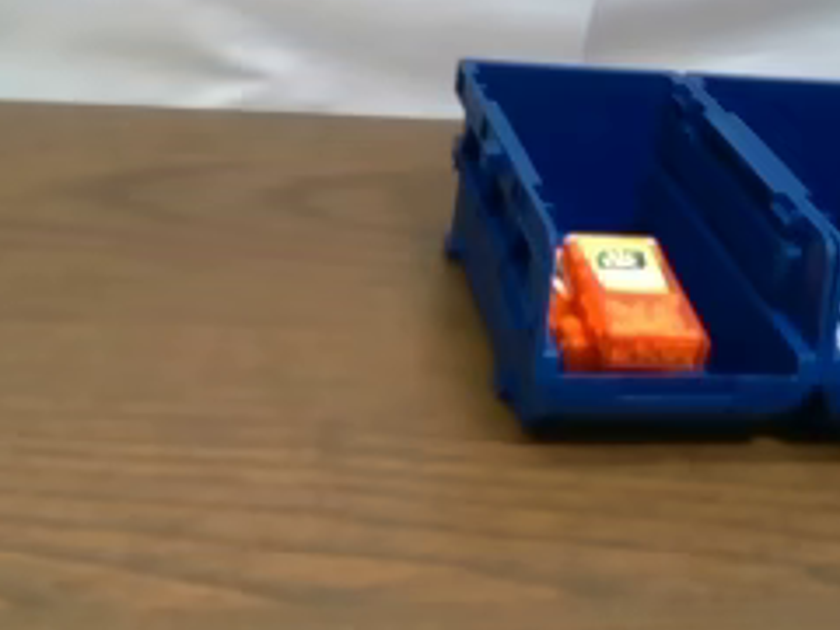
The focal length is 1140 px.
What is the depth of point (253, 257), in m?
0.493
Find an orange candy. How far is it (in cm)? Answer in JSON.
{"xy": [628, 302], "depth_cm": 39.1}
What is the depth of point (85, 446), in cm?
37.9
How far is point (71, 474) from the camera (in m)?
0.366
